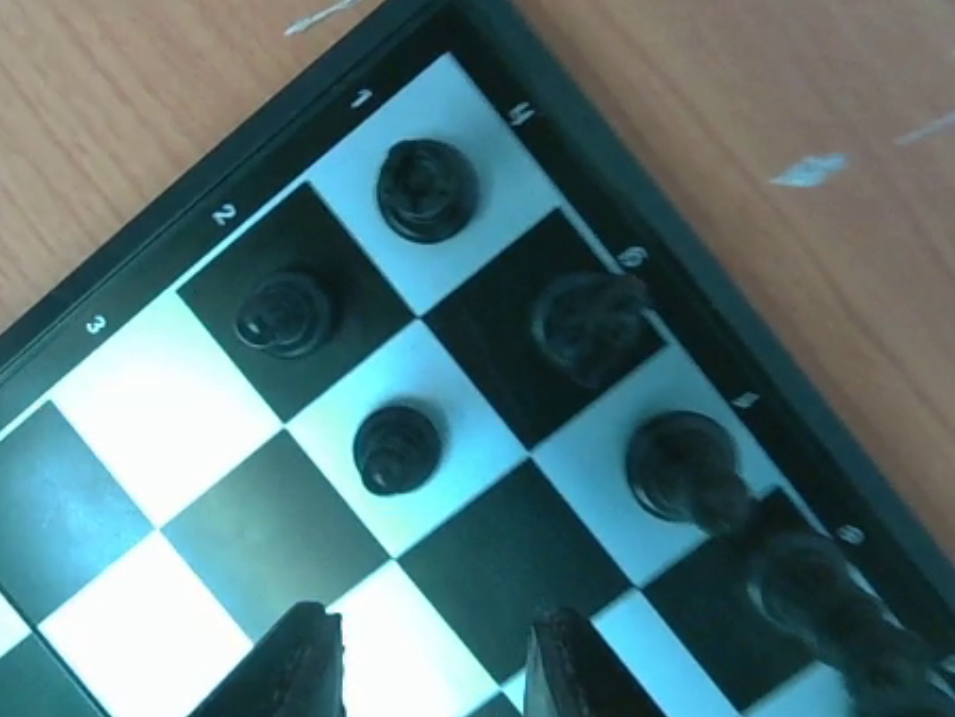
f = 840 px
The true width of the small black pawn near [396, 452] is 1.5 centimeters.
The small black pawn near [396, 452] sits 14.2 centimeters from the camera.
